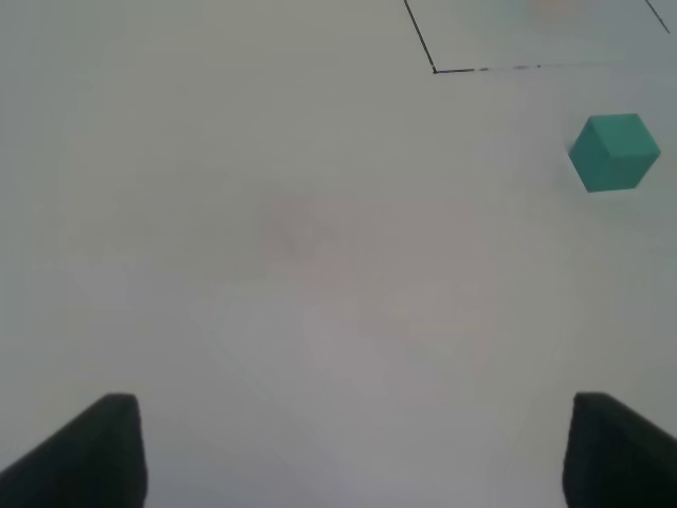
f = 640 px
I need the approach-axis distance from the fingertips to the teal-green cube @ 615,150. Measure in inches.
13.6 inches
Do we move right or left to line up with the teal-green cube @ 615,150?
right
